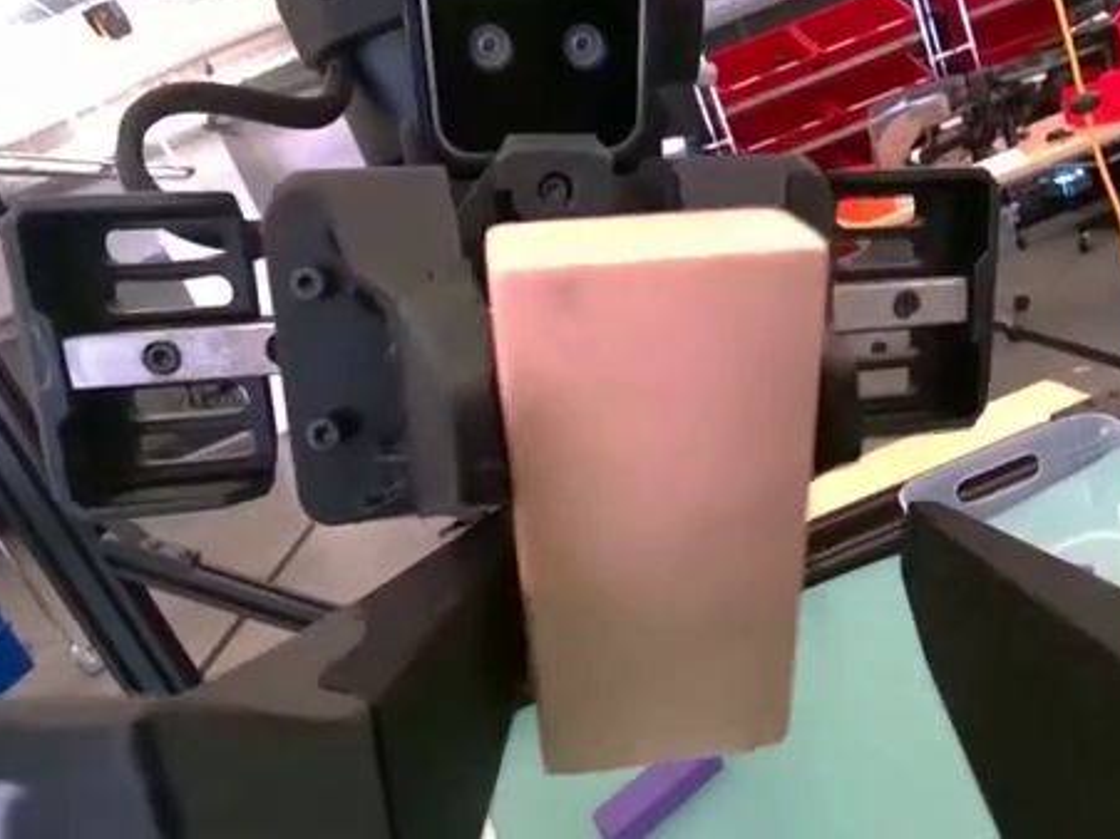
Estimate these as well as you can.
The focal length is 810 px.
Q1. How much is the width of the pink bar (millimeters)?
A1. 32 millimeters.

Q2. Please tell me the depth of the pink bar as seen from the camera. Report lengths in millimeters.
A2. 86 millimeters.

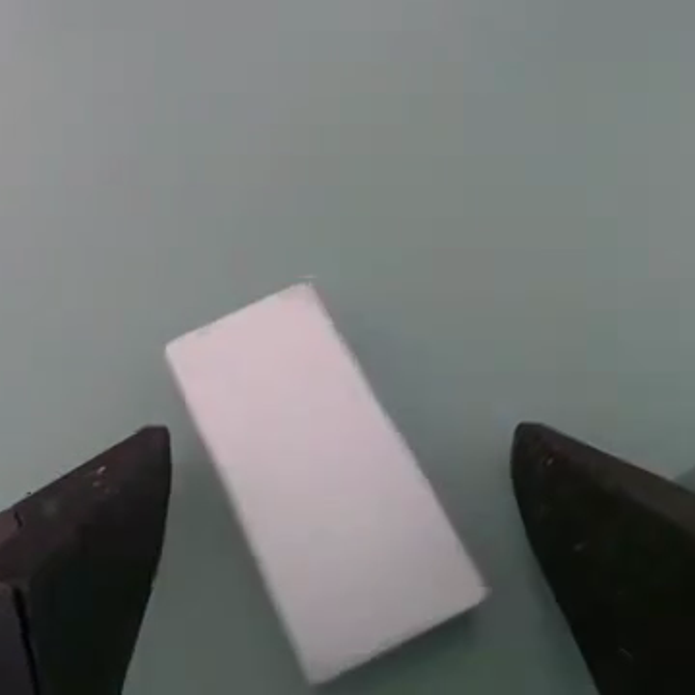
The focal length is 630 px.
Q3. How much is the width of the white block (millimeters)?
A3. 28 millimeters.

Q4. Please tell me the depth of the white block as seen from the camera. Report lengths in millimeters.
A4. 95 millimeters.

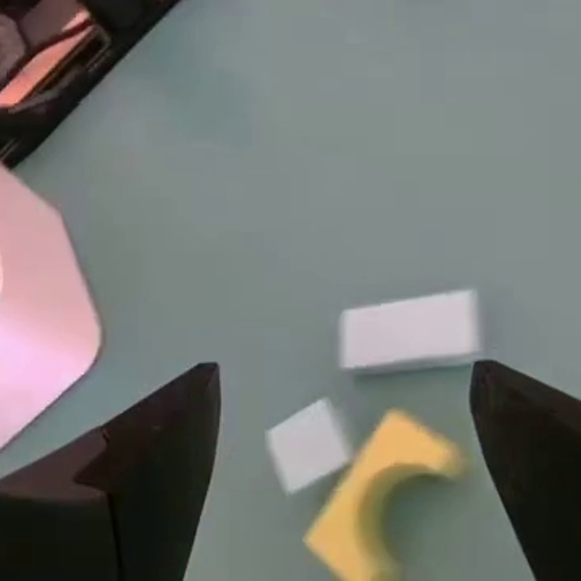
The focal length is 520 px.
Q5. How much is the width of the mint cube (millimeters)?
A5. 32 millimeters.

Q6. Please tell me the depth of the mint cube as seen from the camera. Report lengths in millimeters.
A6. 214 millimeters.

